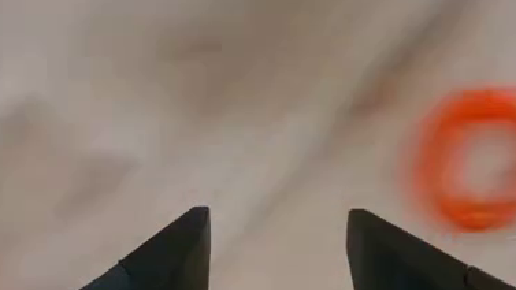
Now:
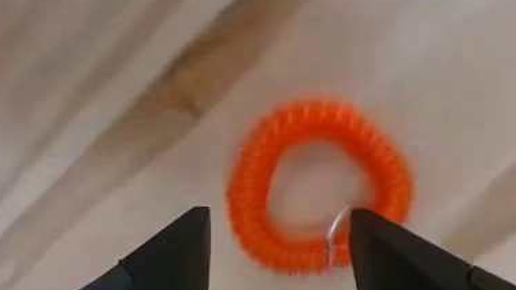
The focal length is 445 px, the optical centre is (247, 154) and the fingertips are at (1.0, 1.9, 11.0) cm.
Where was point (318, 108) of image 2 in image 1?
[484, 100]
